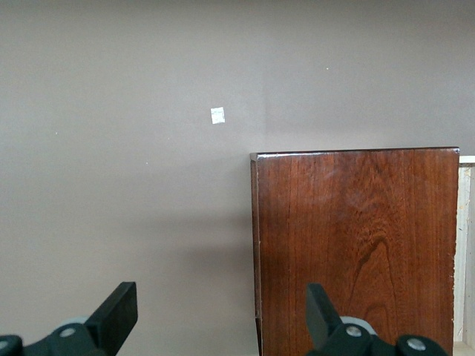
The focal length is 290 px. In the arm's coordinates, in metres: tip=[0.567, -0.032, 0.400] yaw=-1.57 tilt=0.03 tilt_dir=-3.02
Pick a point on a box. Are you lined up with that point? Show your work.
Box: pixel (356, 245)
Spot straight below the gripper: (234, 189)
Offset right in the image ≈ 0.160 m
Offset up in the image ≈ -0.045 m
Image right, in the arm's axes = (cos(yaw), sin(yaw)) = (cos(-1.57), sin(-1.57)) = (0.001, -1.000)
Image up, in the arm's axes = (-sin(yaw), cos(yaw)) = (1.000, 0.001)
Move = offset right × image right + offset up × image up = 0.160 × (0.001, -1.000) + (-0.045) × (1.000, 0.001) = (-0.045, -0.160) m
Goal = tip + move = (0.567, -0.032) + (-0.045, -0.160) = (0.522, -0.192) m
Distance to move = √((-0.045)² + (-0.160)²) = 0.166 m
Lined up (within 0.02 m)? 0.166 ≥ 0.02, so no
